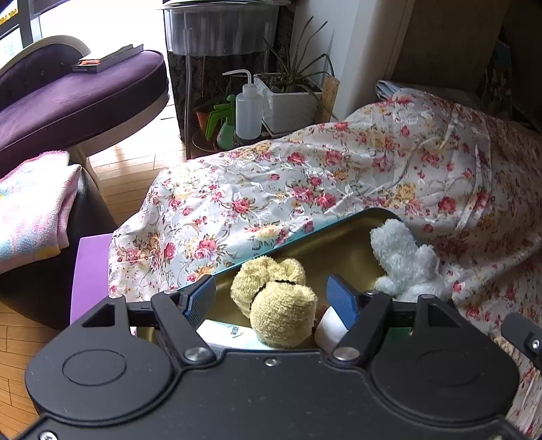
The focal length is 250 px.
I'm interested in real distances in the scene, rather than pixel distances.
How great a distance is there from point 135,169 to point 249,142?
1.946 ft

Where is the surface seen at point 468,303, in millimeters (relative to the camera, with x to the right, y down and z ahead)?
(250, 107, 238)

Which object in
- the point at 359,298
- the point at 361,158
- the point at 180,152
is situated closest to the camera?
the point at 359,298

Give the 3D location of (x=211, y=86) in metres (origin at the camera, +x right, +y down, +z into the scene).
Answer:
(-0.247, -0.528, 0.877)

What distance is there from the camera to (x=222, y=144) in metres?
0.764

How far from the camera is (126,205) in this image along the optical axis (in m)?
0.796

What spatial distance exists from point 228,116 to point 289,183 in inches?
18.93

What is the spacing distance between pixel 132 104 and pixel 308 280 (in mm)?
650

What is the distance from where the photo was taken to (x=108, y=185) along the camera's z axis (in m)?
0.848

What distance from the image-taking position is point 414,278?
0.734 ft

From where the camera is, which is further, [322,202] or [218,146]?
[218,146]

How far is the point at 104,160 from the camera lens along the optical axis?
0.932 m

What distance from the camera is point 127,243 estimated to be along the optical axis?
0.325 m

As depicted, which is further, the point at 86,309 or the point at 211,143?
the point at 211,143

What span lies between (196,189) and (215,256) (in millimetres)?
111

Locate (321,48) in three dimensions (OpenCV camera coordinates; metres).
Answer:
(0.111, -0.398, 0.481)

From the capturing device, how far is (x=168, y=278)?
275 millimetres

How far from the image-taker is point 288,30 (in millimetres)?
626

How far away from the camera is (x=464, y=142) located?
266mm

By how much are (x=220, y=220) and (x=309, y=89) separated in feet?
1.254

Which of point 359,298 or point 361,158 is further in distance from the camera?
point 361,158

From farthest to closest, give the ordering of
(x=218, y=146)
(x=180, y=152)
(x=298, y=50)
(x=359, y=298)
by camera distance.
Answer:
1. (x=180, y=152)
2. (x=218, y=146)
3. (x=298, y=50)
4. (x=359, y=298)

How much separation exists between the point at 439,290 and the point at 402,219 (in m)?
0.101
